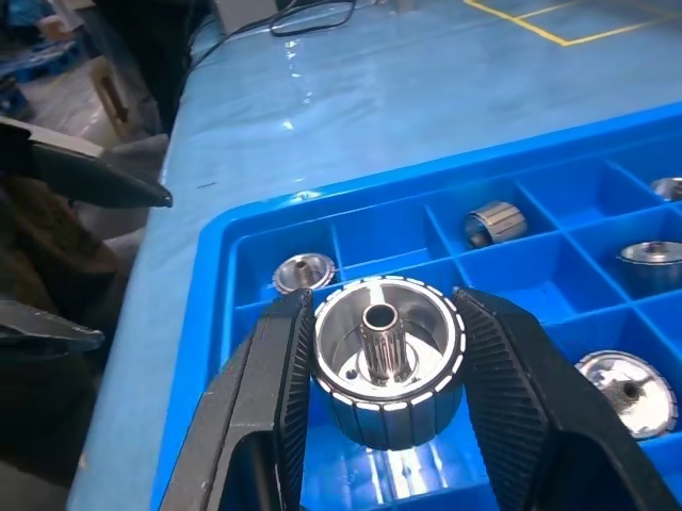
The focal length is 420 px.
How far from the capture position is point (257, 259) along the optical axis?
23.3 cm

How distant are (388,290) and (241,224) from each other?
141 millimetres

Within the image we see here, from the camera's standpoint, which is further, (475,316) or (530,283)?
(530,283)

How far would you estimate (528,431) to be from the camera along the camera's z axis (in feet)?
0.206

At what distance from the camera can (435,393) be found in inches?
3.07

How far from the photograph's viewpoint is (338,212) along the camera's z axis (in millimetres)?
231

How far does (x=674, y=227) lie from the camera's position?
200 millimetres

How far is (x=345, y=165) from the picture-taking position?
36.6 centimetres

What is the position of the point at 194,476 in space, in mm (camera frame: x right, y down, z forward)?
(-18, 29, 54)

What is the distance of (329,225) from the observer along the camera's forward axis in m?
0.232

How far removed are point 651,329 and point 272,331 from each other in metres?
0.153

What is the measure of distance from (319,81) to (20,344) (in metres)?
0.478

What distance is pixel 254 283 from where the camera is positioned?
0.235 m

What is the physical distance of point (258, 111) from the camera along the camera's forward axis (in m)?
0.495

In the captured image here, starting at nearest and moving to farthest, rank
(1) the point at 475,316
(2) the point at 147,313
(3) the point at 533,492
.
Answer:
(3) the point at 533,492
(1) the point at 475,316
(2) the point at 147,313

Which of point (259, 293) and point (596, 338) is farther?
point (259, 293)

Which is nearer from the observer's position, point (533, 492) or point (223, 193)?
point (533, 492)

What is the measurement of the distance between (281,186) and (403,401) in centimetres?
29.6

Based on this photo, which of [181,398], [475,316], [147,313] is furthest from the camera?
[147,313]

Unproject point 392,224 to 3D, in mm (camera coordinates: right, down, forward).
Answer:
(33, -17, 240)

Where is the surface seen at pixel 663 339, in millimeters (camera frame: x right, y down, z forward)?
(121, 31, 153)

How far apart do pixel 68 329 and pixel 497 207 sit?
200 mm

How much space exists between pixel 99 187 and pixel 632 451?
17.9cm
